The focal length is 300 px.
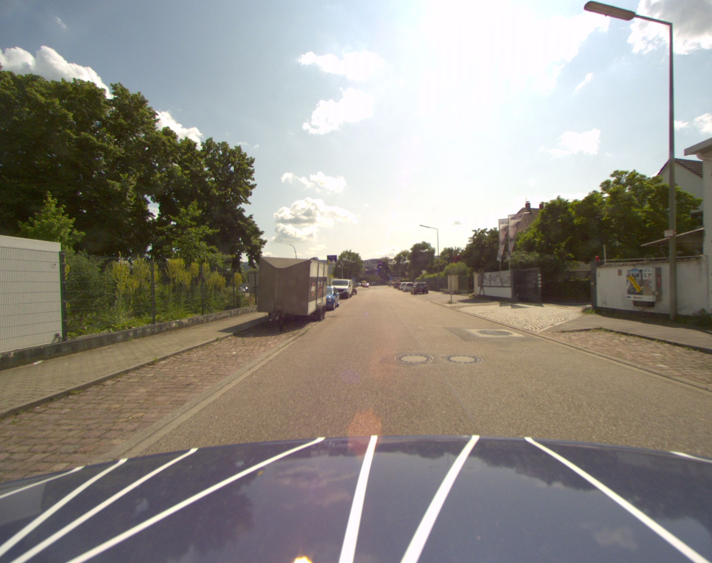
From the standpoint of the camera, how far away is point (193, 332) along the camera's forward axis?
10546 millimetres

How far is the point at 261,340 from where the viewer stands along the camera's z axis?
9.68 m

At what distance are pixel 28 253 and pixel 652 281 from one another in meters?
16.1

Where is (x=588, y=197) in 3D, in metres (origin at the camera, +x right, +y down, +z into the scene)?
(14.71, -5.24, 18.00)

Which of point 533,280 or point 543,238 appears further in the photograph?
point 543,238

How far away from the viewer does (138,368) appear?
6289 millimetres

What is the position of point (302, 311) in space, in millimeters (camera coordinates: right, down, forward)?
(-1938, 1106, 11358)

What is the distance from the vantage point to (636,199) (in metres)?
18.0

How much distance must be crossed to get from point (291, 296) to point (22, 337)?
6.40 meters

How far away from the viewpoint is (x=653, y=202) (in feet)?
58.4

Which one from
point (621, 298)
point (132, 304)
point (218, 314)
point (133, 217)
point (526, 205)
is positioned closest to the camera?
point (621, 298)

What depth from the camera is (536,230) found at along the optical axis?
21.3 metres

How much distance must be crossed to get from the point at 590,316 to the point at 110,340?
1518cm

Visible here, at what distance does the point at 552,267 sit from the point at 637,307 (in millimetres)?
9386

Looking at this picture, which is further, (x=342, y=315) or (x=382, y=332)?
(x=342, y=315)

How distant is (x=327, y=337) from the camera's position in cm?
1002

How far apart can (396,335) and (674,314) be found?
7755 millimetres

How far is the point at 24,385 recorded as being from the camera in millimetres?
5311

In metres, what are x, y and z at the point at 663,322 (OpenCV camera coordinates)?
(9.08, 1.20, 8.20)

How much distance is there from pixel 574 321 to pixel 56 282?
15379mm

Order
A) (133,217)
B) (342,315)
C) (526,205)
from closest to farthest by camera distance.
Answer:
(342,315), (133,217), (526,205)

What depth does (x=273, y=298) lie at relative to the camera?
11000 mm

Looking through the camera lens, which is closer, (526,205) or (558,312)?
(558,312)
